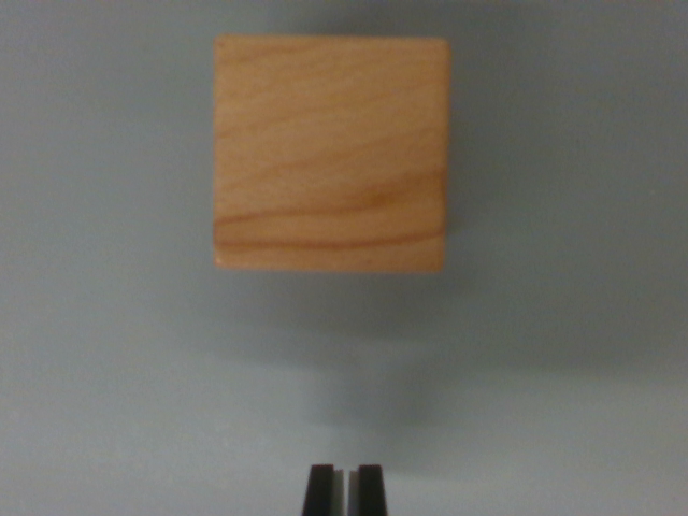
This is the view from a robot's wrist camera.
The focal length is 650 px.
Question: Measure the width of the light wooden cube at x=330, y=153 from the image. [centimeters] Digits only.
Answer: 4.3

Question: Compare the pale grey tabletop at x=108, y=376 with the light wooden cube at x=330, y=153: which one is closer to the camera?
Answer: light wooden cube

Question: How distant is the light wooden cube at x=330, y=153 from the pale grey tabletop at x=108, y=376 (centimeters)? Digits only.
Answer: 9.0

